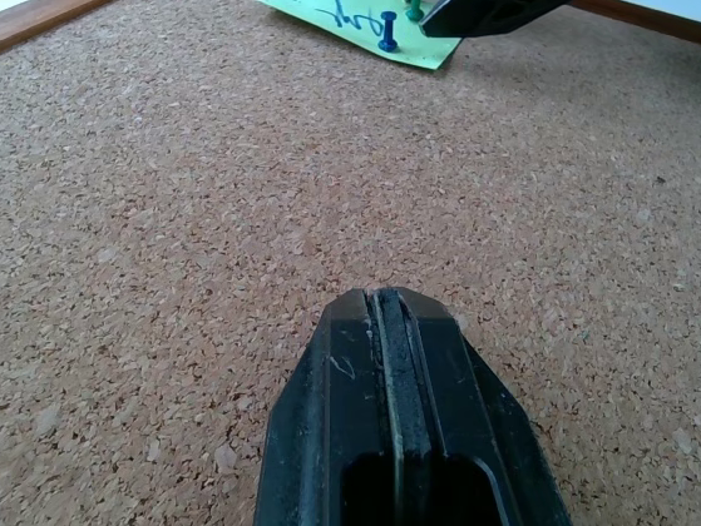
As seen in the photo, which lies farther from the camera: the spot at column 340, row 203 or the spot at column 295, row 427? The spot at column 340, row 203
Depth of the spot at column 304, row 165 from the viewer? Approximately 14 centimetres
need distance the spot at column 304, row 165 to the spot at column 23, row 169 Approximately 7 centimetres
